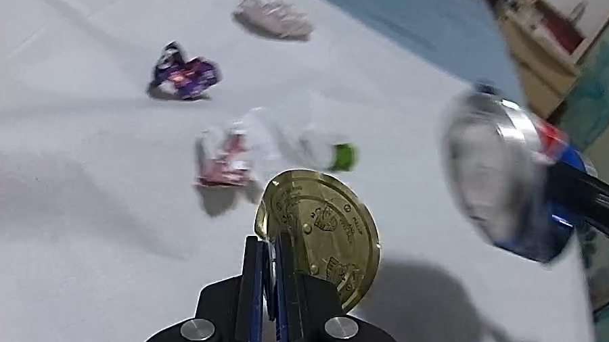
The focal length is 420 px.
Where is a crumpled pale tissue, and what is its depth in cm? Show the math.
Pixel: (272, 14)
Endpoints: (238, 4), (311, 33)
Span in the image = √((311 − 238)² + (33 − 4)²) = 79 px
Real span ≈ 9.7 cm
Depth = focal length × real span / span in the image = 420 × 9.7 / 79 = 51.6 cm
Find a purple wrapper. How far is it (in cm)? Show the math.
Pixel: (186, 72)
Endpoints: (157, 61), (207, 88)
Span in the image = √((207 − 157)² + (88 − 61)²) = 57 px
Real span ≈ 4.3 cm
Depth = focal length × real span / span in the image = 420 × 4.3 / 57 = 31.7 cm
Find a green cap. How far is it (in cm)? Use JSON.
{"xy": [344, 157], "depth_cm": 33.6}
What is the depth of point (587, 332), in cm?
30.3
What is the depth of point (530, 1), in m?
1.74
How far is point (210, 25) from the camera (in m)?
0.44
